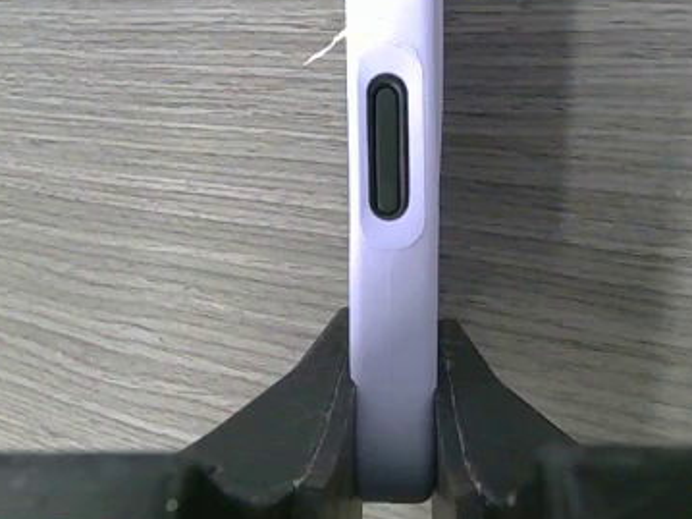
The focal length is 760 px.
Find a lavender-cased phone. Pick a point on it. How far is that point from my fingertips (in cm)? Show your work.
Where the fingertips would meet: pixel (397, 339), depth ≈ 14.9 cm
Lavender-cased phone: pixel (394, 136), depth ≈ 9.7 cm
Ahead = object depth - fingertip depth = 9.7 - 14.9 = -5.2 cm
Right of the fingertips ≈ 0.1 cm
Down from the fingertips ≈ -3.2 cm
Distance = sqrt(ahead^2 + right^2 + down^2) = sqrt((-5.2)^2 + 0.1^2 + (-3.2)^2) = 6.1 cm
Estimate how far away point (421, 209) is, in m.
0.098
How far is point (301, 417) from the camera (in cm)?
9.2
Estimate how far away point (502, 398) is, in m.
0.099
